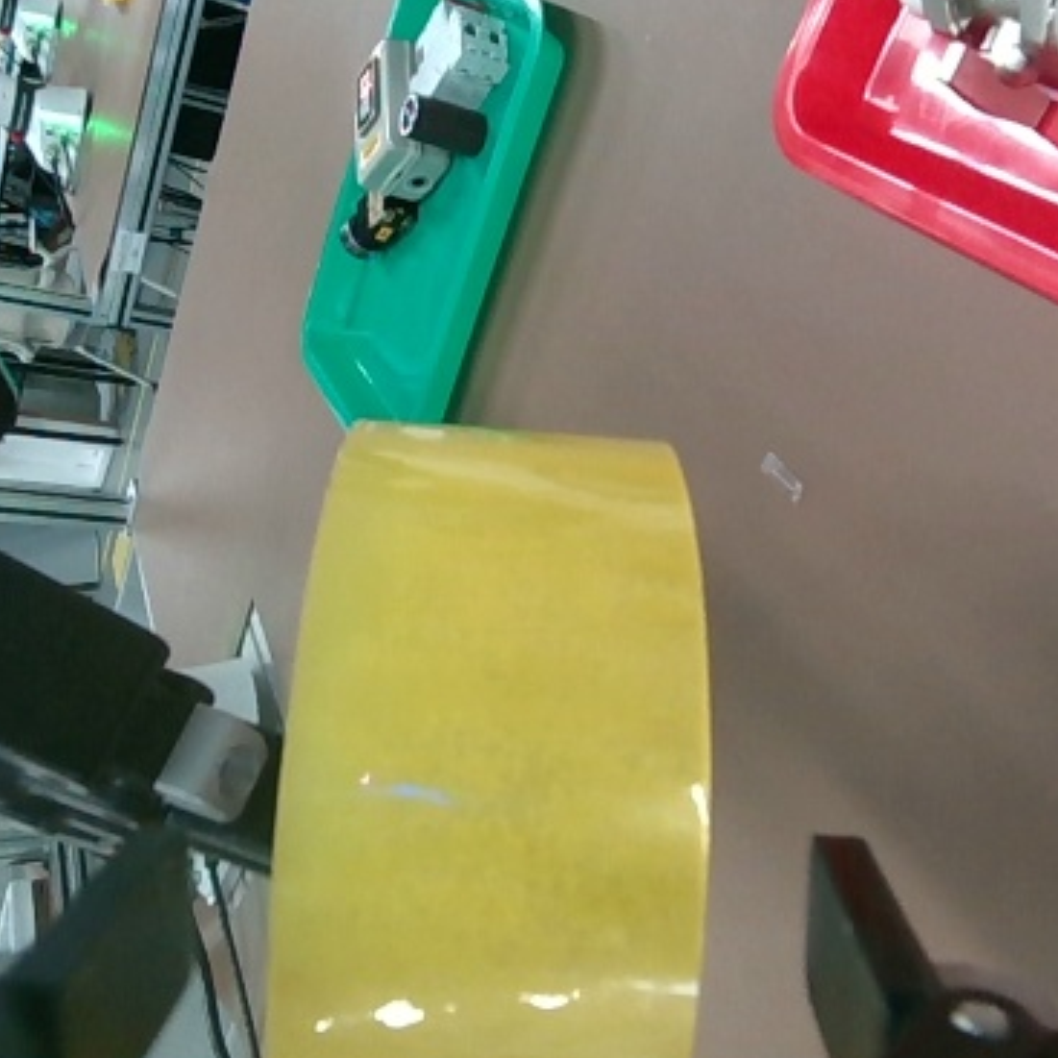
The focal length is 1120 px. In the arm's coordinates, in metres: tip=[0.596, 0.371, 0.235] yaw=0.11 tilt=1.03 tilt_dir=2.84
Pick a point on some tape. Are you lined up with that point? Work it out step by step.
Tape: pixel (491, 774)
Going straight down, the gripper lands at: (510, 866)
Error right in the image ≈ 0.010 m
Error up in the image ≈ 0.014 m
Image right, in the arm's axes = (cos(yaw), sin(yaw)) = (cos(0.11), sin(0.11)) = (0.994, 0.110)
Image up, in the arm's axes = (-sin(yaw), cos(yaw)) = (-0.110, 0.994)
Move = error right · image right + error up · image up = 0.010 · (0.994, 0.110) + 0.014 · (-0.110, 0.994) = (0.008, 0.015) m
Goal = tip + move = (0.596, 0.371) + (0.008, 0.015) = (0.604, 0.386) m
Length of the move = √(0.008² + 0.015²) = 0.017 m
Lined up (within 0.02 m)? 0.017 < 0.02, so yes
